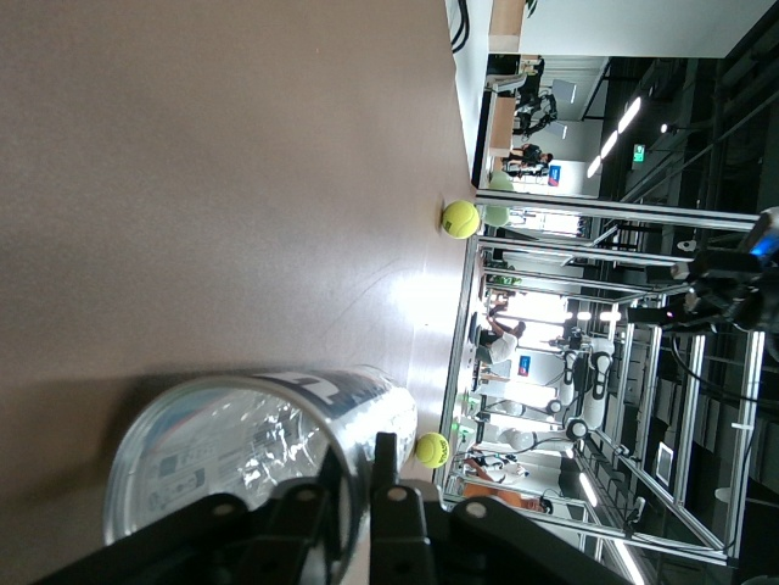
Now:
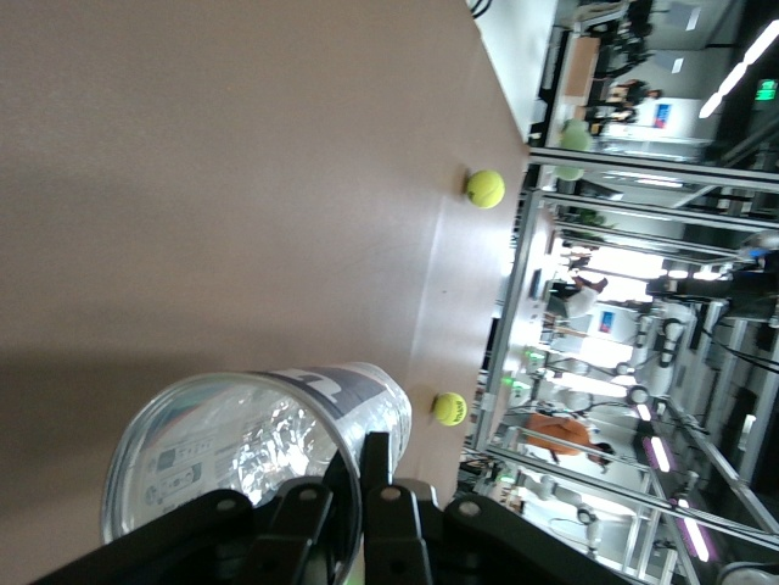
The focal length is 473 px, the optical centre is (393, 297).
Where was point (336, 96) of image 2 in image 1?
[385, 91]
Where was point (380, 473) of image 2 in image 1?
on the gripper
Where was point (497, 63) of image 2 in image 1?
[460, 103]
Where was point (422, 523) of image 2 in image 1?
on the gripper
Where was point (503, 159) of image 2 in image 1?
[460, 197]
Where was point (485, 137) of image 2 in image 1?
[453, 171]
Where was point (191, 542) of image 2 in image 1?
on the gripper
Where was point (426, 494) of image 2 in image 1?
on the gripper
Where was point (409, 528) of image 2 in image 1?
on the gripper
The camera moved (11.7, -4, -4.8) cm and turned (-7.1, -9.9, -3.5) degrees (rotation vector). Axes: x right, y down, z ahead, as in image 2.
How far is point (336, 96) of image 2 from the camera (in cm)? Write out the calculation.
Same point in image 1: (385, 91)
Lens distortion: small
Corrected for the turn = (385, 91) rotated by (7.1, 9.9, 3.5) degrees = (485, 15)
Disparity in x = 485 − 336 = 149 px
Pixels from centre = 485 − 393 = 92 px
Depth = (focal length × move right − pixels from centre × move ahead) / disparity = (473 × 11.7 − 92 × (-4.8)) / 149 = (5534.1 − (-441.6)) / 149 = 5975.7 / 149 = 40.1 cm
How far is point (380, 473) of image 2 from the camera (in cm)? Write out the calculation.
Same point in image 1: it moves with the camera, so can't triangulate
Depth ≈ 13.2 cm
